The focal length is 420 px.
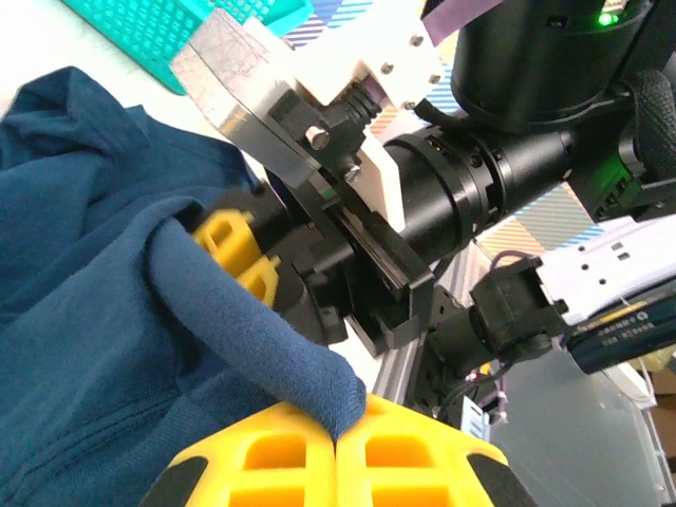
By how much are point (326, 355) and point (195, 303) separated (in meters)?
0.031

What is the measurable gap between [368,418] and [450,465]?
0.018 meters

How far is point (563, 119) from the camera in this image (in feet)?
0.492

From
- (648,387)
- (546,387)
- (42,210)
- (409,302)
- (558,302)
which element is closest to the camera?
(409,302)

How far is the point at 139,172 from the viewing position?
13.11 inches

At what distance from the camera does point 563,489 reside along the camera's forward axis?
486mm

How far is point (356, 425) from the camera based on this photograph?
7.3 centimetres

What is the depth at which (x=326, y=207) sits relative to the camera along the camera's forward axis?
15.5 cm

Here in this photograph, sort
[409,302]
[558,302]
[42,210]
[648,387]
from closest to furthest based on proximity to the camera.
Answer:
[409,302] < [42,210] < [558,302] < [648,387]

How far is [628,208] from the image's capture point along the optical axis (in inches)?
7.17

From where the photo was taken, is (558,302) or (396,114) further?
(396,114)

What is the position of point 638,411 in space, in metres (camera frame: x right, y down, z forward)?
(0.570, 0.291, 0.763)

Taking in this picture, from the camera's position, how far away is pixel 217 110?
0.337ft

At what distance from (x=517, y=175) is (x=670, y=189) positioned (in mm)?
63

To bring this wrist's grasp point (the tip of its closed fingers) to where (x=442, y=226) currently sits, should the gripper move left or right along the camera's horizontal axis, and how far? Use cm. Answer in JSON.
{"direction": "right", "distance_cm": 4.4}

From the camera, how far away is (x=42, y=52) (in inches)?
14.25

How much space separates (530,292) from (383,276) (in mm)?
293

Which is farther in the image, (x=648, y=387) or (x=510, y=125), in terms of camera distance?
(x=648, y=387)

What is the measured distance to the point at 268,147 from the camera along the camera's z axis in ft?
0.355

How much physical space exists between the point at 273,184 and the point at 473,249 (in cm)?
59.4

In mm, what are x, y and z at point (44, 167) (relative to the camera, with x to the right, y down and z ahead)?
(-188, -57, 269)

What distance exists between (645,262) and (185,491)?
15.87 inches

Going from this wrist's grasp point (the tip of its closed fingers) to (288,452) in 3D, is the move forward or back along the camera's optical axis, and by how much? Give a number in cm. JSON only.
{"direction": "back", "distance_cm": 2.0}

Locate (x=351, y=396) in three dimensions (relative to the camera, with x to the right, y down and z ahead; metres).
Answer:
(0.004, 0.026, 0.076)

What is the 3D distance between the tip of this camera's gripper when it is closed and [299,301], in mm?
52

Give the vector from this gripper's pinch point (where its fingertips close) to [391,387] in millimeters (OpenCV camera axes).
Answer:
(57, 93, 310)
